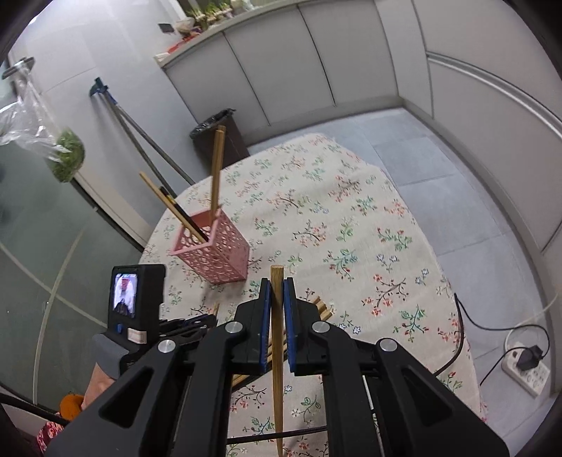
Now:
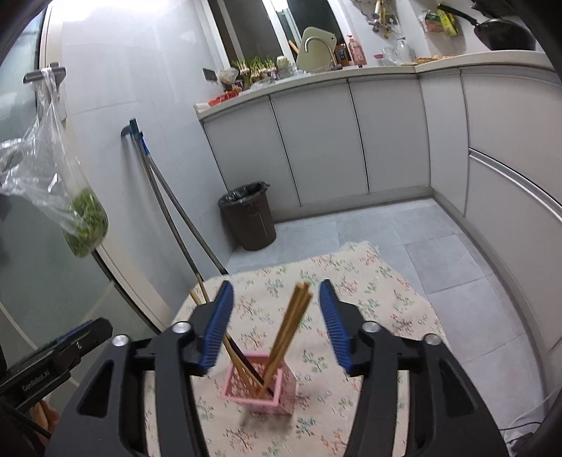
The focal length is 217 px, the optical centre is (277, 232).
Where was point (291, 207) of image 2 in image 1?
[260, 128]
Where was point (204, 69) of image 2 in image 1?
[160, 24]
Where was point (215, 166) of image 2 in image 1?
[183, 105]
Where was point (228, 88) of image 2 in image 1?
[186, 35]
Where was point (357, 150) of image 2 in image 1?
[316, 66]
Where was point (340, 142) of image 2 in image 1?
[298, 61]
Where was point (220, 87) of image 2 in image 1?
[178, 36]
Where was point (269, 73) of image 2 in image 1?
[225, 14]
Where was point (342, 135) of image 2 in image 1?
[300, 54]
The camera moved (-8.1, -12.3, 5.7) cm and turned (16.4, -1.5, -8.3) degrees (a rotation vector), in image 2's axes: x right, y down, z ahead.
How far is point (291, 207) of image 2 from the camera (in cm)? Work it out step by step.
In image 1: (260, 128)
Lens distortion: too large to triangulate
Depth by eye ≈ 127.3 cm
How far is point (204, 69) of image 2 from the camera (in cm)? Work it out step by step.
In image 1: (160, 24)
Lens distortion: too large to triangulate
Depth by eye ≈ 110.0 cm
